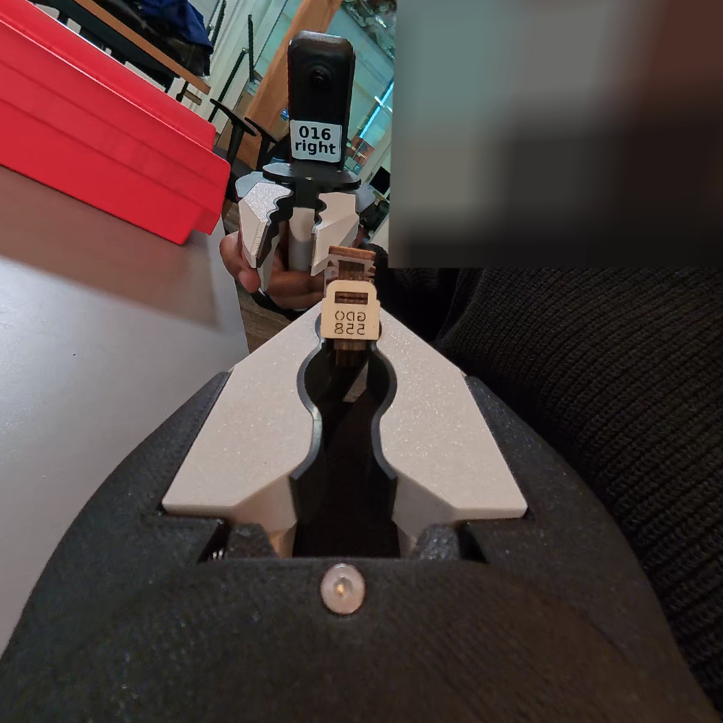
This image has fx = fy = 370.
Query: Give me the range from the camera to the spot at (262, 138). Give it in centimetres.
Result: Its depth is about 206.0 cm.
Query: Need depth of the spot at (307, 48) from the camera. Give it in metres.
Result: It's 0.225 m away.
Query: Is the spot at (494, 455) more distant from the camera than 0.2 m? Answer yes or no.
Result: No
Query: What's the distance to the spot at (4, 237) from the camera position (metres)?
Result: Approximately 0.230 m.
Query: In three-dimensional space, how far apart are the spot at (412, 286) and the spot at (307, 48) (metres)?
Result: roughly 0.225 m
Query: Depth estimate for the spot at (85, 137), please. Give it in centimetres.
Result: It's roughly 28.7 cm from the lens.
